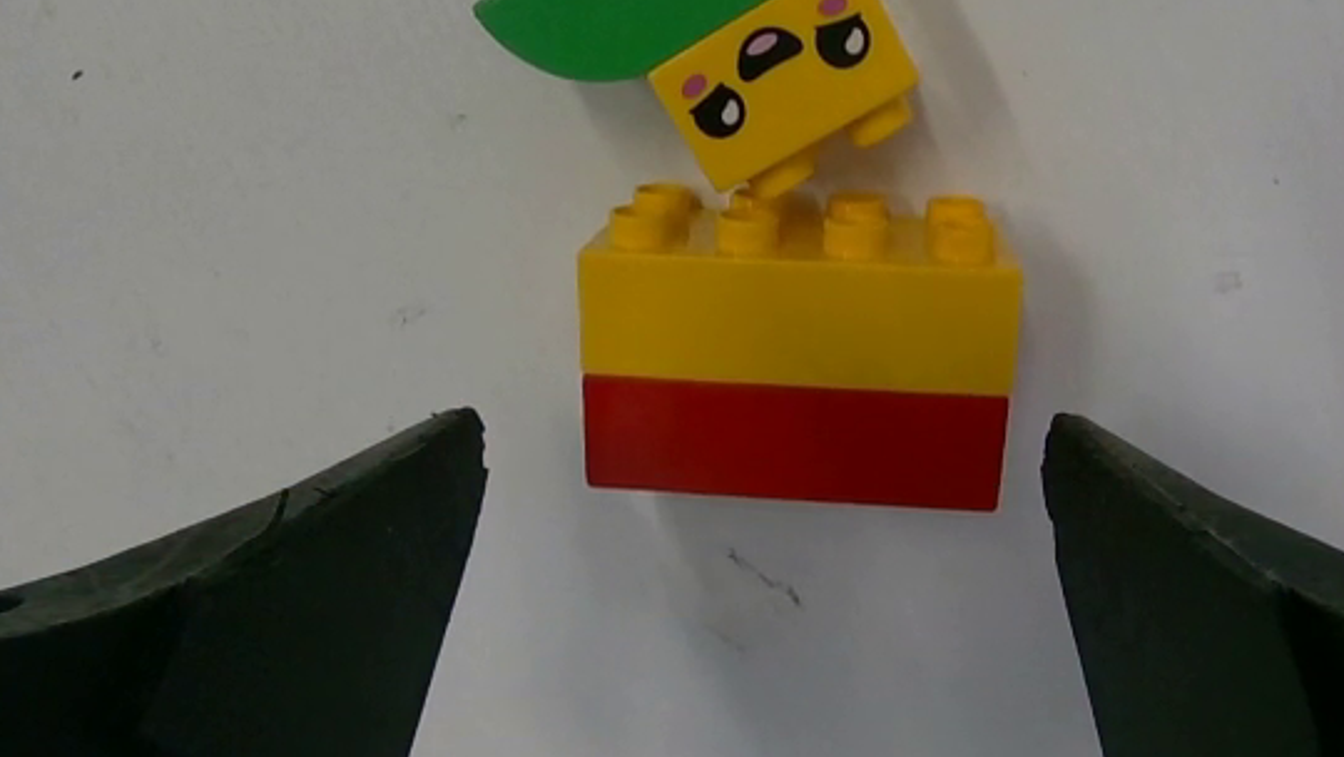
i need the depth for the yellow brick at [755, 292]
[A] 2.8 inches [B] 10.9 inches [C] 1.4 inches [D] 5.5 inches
D
